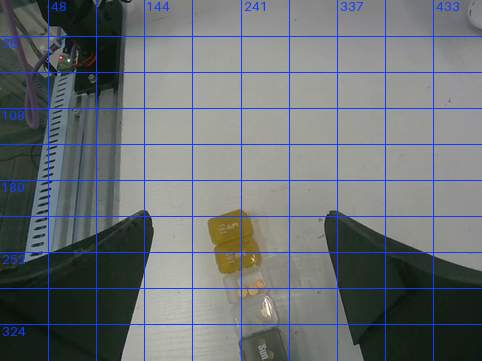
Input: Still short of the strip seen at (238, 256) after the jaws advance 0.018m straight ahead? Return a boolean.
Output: True
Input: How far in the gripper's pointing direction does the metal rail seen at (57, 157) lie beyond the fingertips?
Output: Approx. 0.209m.
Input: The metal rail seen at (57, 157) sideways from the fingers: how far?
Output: Left: 0.262m.
